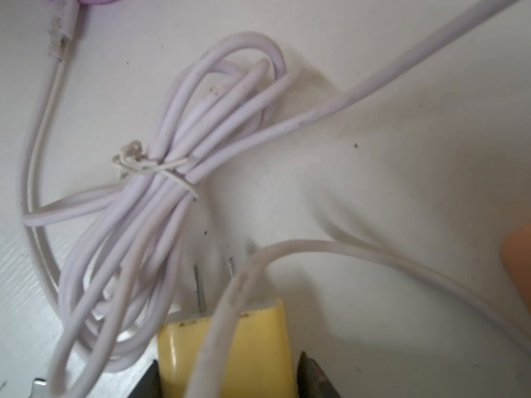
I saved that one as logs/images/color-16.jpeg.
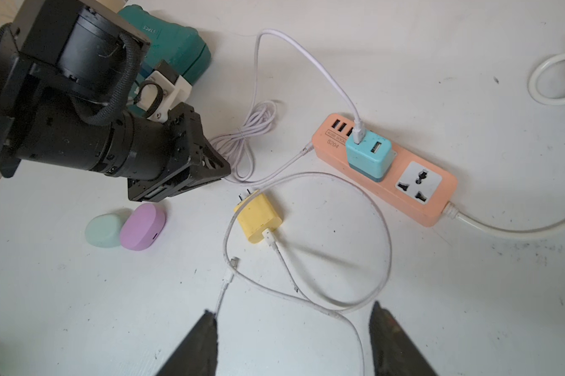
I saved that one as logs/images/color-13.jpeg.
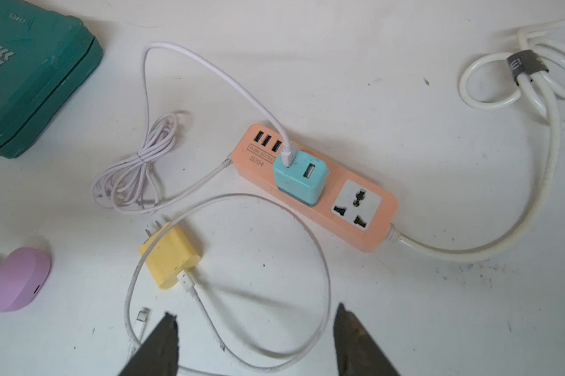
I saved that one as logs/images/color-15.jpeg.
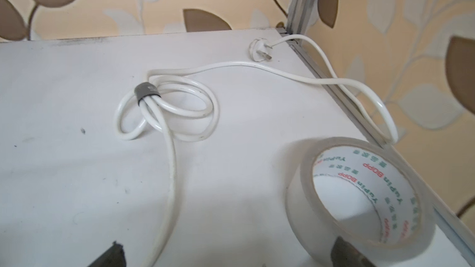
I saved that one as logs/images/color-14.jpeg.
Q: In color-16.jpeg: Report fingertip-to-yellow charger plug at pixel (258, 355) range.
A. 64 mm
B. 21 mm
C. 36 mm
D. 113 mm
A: B
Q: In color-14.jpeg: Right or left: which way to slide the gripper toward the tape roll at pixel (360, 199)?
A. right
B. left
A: A
